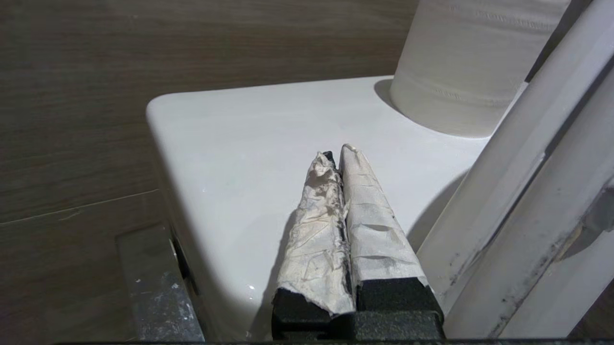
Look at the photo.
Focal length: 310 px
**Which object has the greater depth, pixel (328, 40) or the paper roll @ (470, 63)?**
pixel (328, 40)

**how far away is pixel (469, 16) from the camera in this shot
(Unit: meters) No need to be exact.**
0.19

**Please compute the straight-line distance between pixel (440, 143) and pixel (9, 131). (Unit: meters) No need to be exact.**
0.34

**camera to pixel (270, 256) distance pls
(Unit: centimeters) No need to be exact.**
12

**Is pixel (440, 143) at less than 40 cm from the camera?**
Yes.

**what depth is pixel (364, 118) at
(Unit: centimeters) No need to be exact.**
21

